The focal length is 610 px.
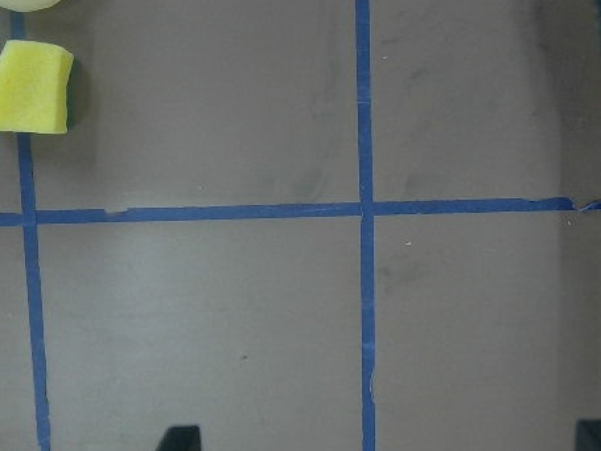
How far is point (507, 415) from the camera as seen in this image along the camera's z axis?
464 mm

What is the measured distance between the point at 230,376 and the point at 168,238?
0.372 ft

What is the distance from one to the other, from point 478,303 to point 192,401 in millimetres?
228

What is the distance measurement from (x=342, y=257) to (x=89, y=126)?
8.10 inches

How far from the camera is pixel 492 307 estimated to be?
45.3 cm

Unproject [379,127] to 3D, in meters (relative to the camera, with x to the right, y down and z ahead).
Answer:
(0.057, -0.071, 0.439)

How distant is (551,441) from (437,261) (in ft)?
0.555

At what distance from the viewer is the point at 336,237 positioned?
1.478 ft

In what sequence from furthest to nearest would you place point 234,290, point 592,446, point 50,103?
1. point 234,290
2. point 50,103
3. point 592,446

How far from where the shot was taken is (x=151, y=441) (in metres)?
0.477

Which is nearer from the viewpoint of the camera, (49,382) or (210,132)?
(210,132)

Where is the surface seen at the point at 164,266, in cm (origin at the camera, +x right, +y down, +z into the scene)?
(-10.0, 3.0, 45.9)

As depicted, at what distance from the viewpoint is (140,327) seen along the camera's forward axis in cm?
46.6

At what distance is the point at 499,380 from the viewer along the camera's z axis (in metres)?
0.461

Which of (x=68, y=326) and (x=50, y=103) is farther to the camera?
(x=68, y=326)

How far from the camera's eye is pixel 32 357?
1.548 feet

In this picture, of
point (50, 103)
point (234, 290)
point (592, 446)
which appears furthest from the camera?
point (234, 290)

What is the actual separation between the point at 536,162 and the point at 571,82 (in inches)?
2.45

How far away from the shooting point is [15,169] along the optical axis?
0.455 m

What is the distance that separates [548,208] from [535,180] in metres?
0.023

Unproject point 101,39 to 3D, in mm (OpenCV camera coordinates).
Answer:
(-141, -132, 441)

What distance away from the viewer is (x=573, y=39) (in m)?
0.425

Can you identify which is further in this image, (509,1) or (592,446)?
(509,1)
